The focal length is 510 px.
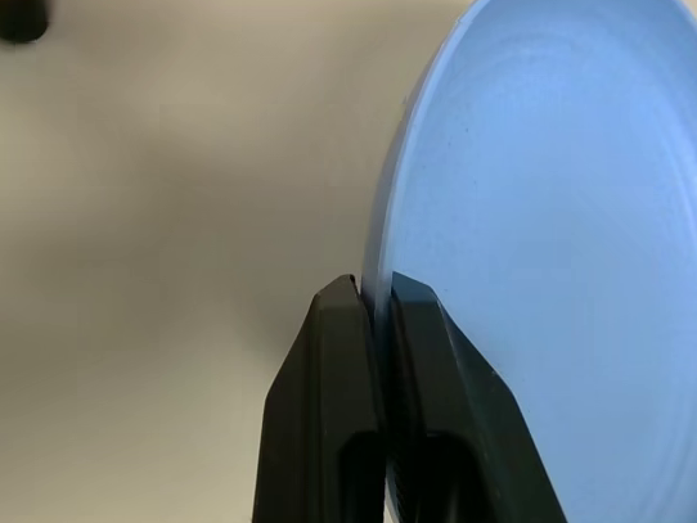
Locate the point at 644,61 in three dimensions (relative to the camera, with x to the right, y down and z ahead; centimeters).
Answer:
(9.5, -6.5, 16.7)

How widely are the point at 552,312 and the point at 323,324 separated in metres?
0.093

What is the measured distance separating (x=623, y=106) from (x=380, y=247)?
0.423 ft

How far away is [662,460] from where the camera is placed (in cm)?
17.2

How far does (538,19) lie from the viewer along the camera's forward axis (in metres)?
0.135

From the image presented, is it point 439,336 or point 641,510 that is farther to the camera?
point 641,510

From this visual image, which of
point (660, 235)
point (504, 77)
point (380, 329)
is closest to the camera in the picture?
point (380, 329)

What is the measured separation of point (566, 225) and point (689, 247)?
6.7 cm

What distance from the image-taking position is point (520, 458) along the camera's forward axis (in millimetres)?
64

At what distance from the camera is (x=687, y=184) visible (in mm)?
187

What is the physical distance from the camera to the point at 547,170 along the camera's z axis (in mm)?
150

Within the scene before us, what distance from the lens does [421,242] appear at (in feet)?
0.386

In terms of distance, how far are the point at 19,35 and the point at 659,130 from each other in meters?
0.213

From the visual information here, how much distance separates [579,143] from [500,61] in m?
0.044

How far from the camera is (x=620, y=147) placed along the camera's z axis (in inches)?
6.77

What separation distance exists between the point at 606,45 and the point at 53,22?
0.579ft

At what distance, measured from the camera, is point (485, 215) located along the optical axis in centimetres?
13.2

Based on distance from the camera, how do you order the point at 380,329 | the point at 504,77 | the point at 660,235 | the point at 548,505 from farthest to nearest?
the point at 660,235 > the point at 504,77 > the point at 380,329 > the point at 548,505

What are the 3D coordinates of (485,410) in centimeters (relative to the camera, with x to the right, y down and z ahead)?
(1.8, 1.9, 6.8)

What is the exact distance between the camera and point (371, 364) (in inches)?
2.80

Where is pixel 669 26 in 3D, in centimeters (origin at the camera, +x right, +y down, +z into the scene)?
(9.9, -7.3, 16.0)

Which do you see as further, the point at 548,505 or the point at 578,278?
the point at 578,278

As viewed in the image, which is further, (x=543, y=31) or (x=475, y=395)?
(x=543, y=31)
